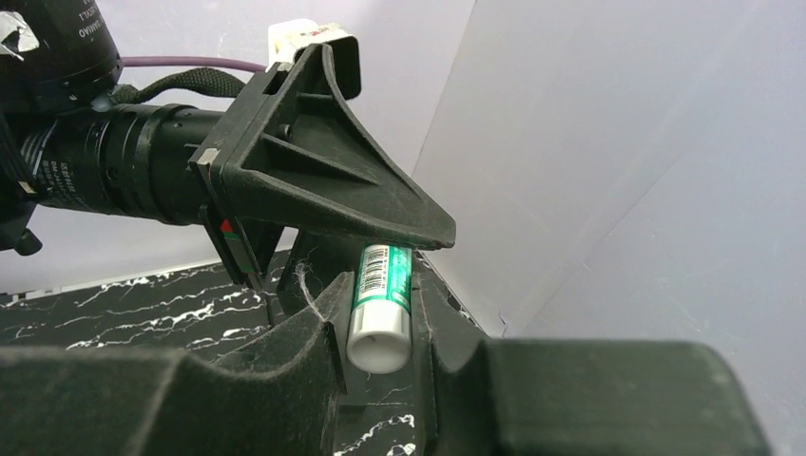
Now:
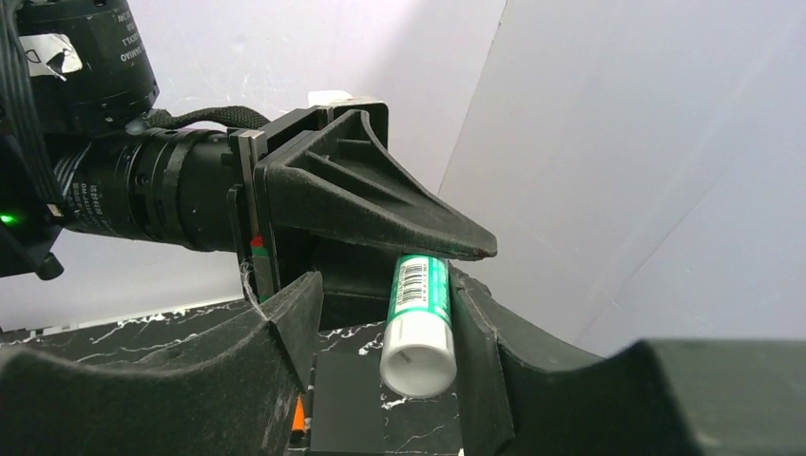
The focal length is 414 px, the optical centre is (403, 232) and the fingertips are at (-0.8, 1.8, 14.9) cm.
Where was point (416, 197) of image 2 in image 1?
[381, 171]
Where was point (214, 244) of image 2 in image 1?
[188, 218]
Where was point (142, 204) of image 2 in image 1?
[117, 193]
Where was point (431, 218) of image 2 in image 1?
[393, 201]
